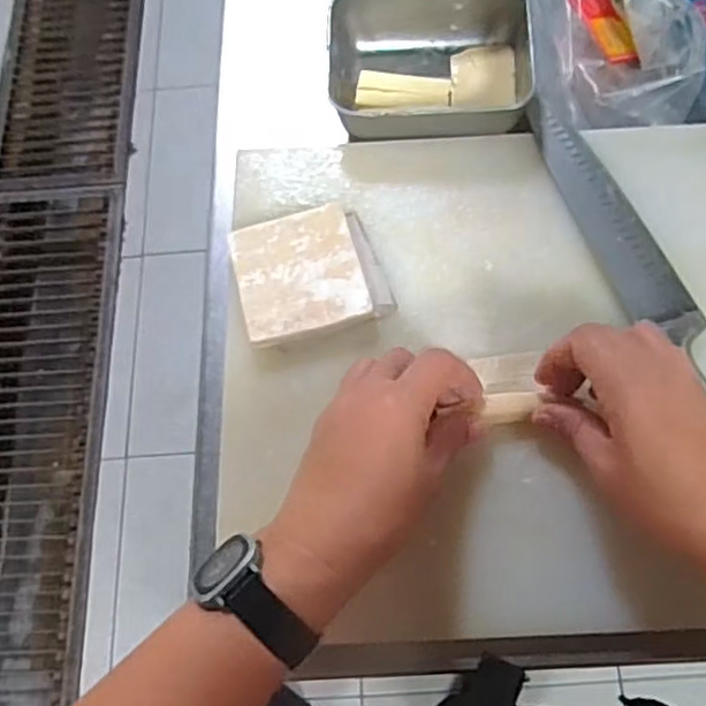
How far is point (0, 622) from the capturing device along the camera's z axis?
4.867ft

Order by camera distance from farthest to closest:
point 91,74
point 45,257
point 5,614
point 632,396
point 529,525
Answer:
point 91,74
point 45,257
point 5,614
point 529,525
point 632,396

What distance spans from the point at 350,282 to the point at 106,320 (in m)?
1.14

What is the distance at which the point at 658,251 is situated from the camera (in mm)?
437

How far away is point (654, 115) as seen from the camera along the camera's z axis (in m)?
0.46

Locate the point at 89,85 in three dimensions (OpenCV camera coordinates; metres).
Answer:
(-0.691, -0.702, 1.937)

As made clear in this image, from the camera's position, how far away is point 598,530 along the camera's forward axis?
0.38 m

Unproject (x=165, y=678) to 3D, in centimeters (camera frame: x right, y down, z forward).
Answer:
(-7.3, 12.7, 29.4)

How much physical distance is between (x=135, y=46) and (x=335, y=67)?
1448mm

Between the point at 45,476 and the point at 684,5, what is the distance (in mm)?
1452

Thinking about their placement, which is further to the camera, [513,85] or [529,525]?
[513,85]

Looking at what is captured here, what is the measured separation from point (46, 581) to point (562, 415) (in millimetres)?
1398

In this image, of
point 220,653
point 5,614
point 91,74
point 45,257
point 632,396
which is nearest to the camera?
point 220,653

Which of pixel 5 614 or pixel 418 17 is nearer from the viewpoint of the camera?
pixel 418 17

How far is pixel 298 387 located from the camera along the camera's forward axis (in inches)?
17.01

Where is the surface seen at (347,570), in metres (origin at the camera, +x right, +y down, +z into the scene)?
(-0.002, 0.095, 0.324)

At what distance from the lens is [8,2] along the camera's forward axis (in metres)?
1.78

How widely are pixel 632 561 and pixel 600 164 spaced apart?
251mm

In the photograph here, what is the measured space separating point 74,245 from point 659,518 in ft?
5.41

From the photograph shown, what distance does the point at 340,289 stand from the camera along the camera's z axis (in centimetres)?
43.6

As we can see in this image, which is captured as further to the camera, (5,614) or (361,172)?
(5,614)

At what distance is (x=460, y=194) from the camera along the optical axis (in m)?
0.47

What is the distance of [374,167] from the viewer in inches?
19.05
